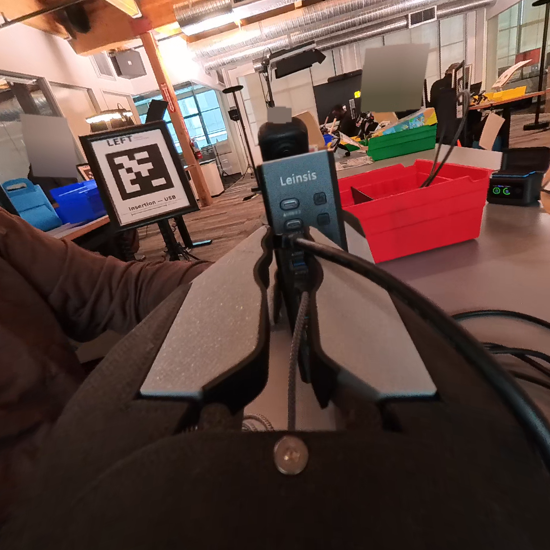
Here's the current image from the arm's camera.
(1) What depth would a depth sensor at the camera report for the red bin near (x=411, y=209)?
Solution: 38.8 cm
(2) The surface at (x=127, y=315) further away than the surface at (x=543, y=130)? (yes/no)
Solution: No
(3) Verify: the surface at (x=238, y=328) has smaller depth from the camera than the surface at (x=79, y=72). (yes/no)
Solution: Yes
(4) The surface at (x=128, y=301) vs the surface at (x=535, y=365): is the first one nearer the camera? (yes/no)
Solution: No
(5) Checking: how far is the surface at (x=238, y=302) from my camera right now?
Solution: 8.9 cm
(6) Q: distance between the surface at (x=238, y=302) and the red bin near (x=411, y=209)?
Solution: 37.5 cm
